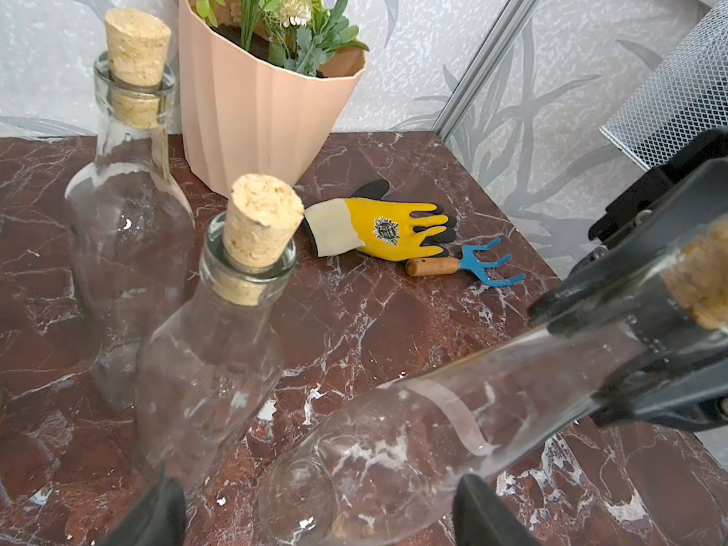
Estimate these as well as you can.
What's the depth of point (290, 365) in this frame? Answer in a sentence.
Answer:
Its depth is about 39.8 cm.
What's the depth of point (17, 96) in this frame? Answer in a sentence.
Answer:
Its depth is about 39.7 cm.
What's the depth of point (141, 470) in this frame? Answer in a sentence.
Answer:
Its depth is about 28.1 cm.
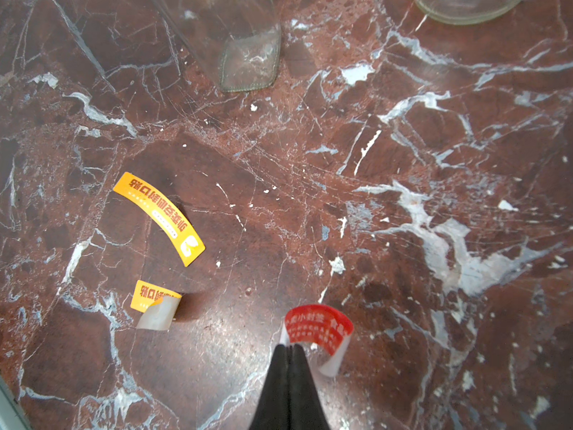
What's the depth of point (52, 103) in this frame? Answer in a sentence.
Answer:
Its depth is about 26.5 cm.
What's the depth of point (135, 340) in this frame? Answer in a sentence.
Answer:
Its depth is about 17.8 cm.
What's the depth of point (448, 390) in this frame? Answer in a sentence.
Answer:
Its depth is about 12.2 cm.
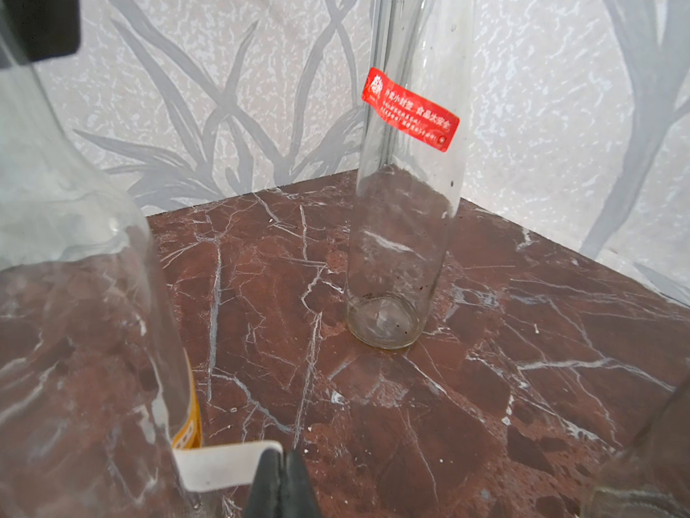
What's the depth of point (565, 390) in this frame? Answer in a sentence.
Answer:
Its depth is about 30.6 cm.
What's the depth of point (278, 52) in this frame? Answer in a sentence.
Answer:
Its depth is about 55.1 cm.
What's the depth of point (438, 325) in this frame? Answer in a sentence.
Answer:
Its depth is about 35.0 cm.
